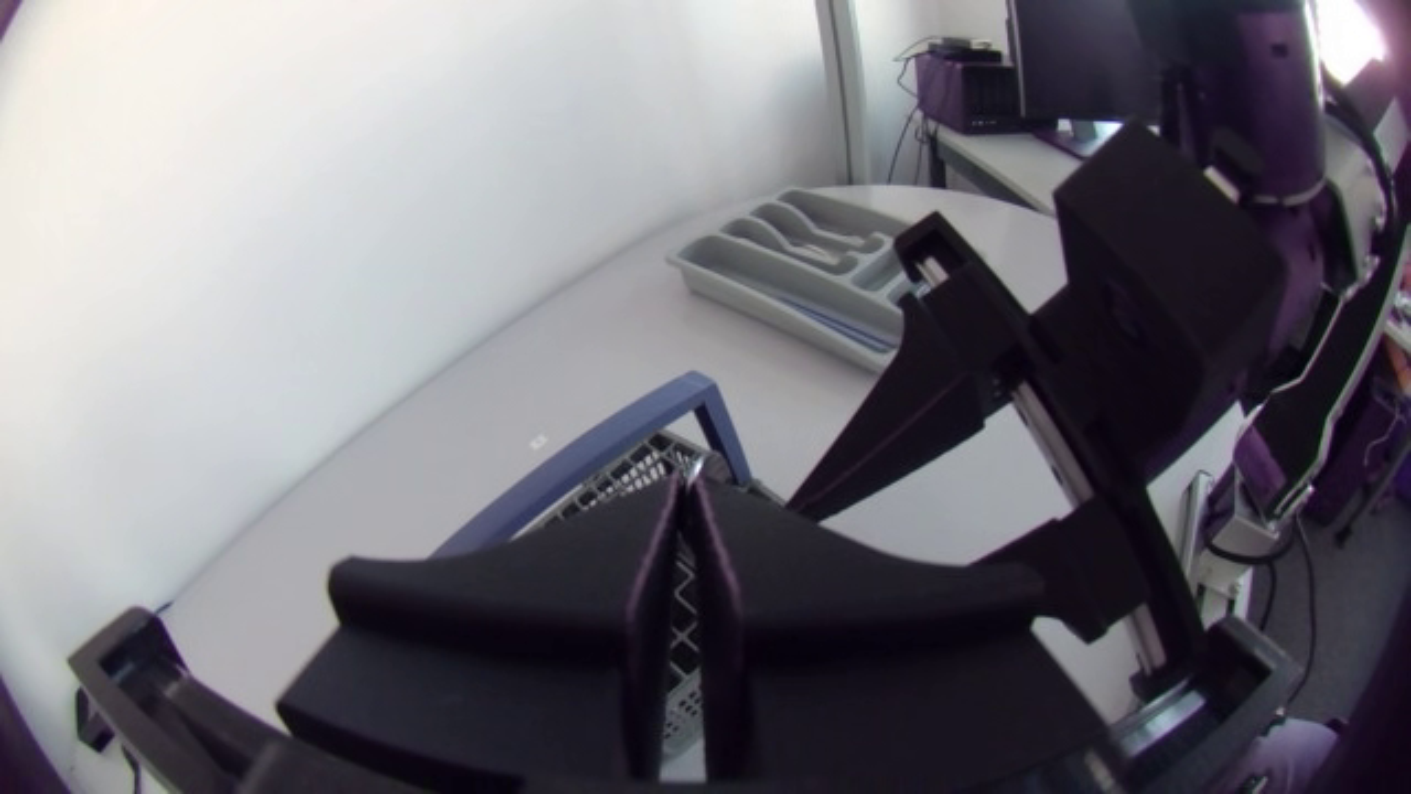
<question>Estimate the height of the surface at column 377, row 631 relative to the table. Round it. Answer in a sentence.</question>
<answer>Its height is 33 cm.</answer>
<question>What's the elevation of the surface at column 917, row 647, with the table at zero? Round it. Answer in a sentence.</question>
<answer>It's 32 cm up.</answer>
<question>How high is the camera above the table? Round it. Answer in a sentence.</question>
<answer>It's 37 cm up.</answer>
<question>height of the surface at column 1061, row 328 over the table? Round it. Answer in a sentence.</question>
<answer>Its height is 29 cm.</answer>
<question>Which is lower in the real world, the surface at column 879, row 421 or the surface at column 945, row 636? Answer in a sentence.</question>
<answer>The surface at column 879, row 421 is lower.</answer>
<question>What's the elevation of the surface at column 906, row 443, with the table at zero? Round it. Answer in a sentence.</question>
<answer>It's 26 cm up.</answer>
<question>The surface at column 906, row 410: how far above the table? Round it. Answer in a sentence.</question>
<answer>It's 27 cm up.</answer>
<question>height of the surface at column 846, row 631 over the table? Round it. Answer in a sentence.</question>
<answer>It's 32 cm up.</answer>
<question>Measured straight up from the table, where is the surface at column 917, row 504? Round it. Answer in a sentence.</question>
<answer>It's 0 cm up.</answer>
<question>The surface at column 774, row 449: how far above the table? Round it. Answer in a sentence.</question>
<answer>It's 0 cm up.</answer>
